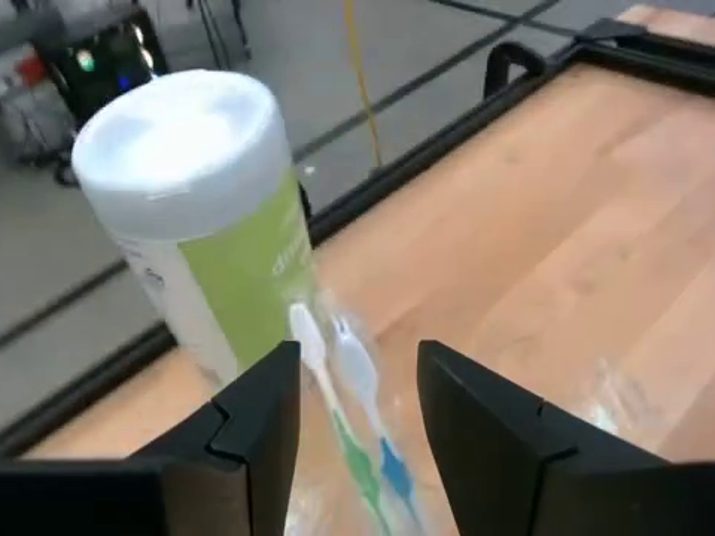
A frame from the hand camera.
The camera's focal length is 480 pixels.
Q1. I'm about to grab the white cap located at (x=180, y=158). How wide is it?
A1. 10 centimeters

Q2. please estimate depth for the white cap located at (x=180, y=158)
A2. 22 centimeters

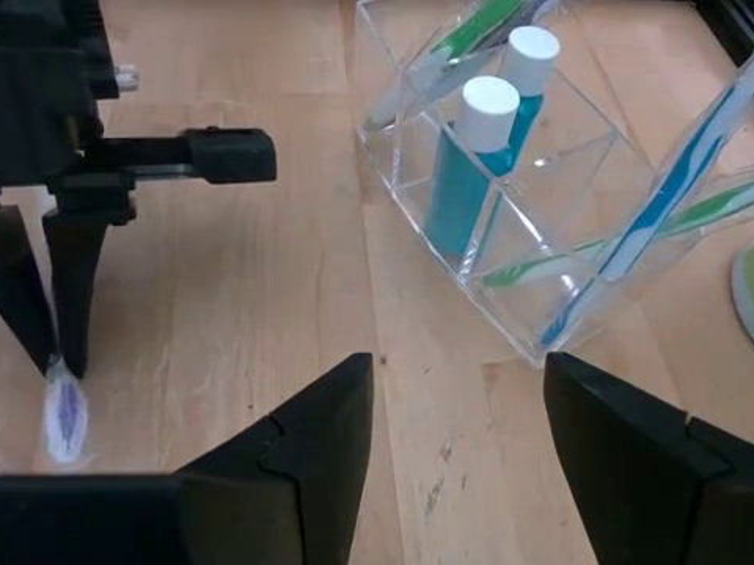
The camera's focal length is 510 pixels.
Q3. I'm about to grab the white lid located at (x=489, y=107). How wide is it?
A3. 2 centimeters

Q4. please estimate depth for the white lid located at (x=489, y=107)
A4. 19 centimeters

